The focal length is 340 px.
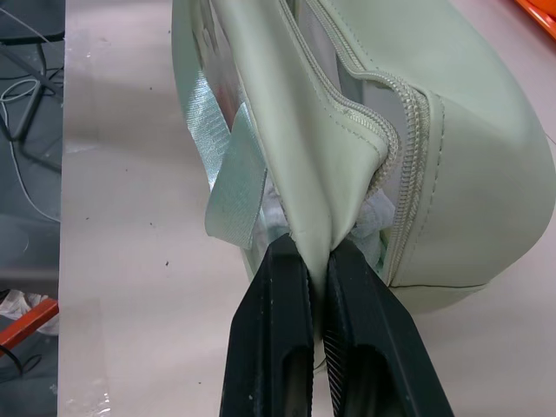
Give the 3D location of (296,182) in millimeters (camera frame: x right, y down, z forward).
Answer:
(5, -6, 80)

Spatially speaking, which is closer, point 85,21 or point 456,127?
point 456,127

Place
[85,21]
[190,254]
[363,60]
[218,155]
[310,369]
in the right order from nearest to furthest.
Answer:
[310,369], [363,60], [218,155], [190,254], [85,21]

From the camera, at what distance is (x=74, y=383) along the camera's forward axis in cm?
18.3

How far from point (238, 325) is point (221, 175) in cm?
8.0

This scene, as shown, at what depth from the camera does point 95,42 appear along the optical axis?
13.36 inches

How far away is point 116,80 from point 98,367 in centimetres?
24.0

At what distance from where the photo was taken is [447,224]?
0.093 metres

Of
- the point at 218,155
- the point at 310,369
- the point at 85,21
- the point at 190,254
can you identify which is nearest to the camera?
the point at 310,369

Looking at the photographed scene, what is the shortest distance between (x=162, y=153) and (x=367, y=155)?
0.210 m

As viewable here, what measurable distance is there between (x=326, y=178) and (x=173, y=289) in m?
0.152

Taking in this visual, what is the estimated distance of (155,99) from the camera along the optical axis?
0.292m

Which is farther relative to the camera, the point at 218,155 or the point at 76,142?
the point at 76,142

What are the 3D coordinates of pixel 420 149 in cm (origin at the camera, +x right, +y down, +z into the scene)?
(3.4, -1.4, 8.0)

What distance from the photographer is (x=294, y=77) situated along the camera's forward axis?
0.305 feet

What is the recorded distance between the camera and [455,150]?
0.270 ft

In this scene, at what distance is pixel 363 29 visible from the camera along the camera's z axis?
115 millimetres

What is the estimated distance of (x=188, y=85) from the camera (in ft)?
0.588

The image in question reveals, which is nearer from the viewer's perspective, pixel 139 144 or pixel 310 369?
pixel 310 369

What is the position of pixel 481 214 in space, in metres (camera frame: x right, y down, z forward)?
(0.058, 0.002, 0.095)

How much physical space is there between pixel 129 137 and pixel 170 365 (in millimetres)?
174

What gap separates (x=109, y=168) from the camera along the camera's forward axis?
0.255 meters

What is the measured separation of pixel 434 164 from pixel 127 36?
356mm
